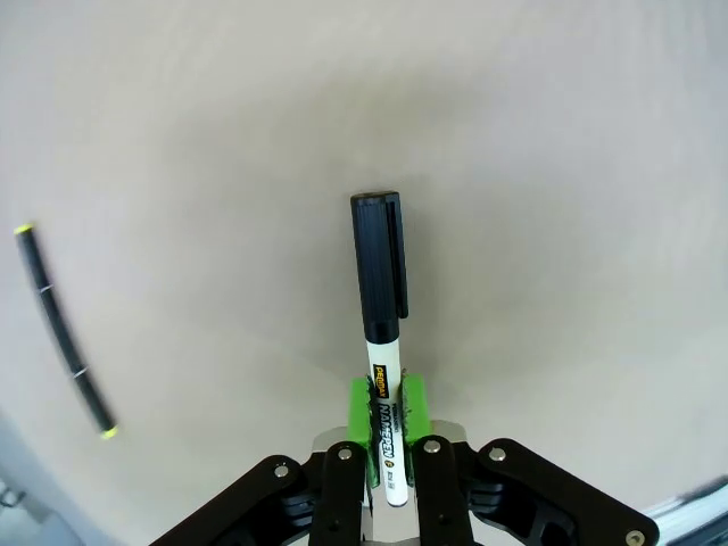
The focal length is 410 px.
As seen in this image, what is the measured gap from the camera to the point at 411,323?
161mm

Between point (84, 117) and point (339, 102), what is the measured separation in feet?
0.373

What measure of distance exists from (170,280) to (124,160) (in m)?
0.055

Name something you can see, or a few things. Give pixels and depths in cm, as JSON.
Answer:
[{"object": "black-and-white marker", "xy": [375, 267], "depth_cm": 12.6}]

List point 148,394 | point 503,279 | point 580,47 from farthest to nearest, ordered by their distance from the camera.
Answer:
1. point 148,394
2. point 503,279
3. point 580,47

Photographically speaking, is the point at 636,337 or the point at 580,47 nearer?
the point at 580,47

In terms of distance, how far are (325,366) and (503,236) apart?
3.57 inches

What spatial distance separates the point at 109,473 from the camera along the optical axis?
0.235m

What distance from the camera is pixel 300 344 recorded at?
170 millimetres

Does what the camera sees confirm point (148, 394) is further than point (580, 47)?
Yes

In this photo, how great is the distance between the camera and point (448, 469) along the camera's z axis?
9.3 centimetres

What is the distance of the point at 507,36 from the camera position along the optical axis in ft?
0.383

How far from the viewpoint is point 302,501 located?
3.72 inches

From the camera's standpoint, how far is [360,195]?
0.143 metres

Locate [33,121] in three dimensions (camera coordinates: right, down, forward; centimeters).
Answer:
(-15.9, -7.4, 14.3)

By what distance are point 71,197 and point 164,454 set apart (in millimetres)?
157

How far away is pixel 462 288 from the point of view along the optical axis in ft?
0.503

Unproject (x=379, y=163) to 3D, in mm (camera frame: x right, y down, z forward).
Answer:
(6, -39, 139)
